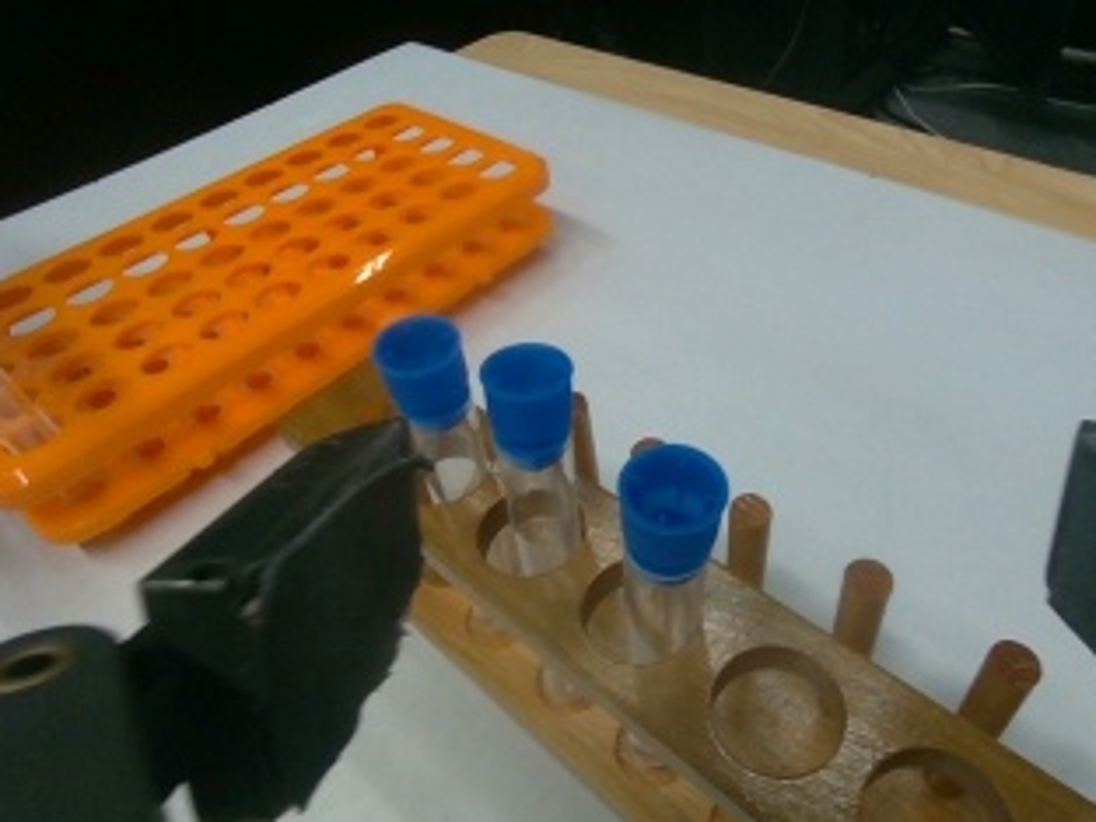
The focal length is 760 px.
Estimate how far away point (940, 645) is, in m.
0.225
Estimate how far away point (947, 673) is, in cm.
21.9
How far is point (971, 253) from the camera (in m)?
0.355
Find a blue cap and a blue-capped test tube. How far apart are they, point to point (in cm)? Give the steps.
Blue cap: at (670, 480), depth ≈ 11.5 cm
Blue-capped test tube: at (418, 344), depth ≈ 14.1 cm
Offset in the image plane ≈ 5.2 cm
Depth offset = 14.1 − 11.5 = 2.6 cm
Total distance = √(offset in the image plane² + depth offset²) = √(5.2² + 2.6²) = 5.8 cm
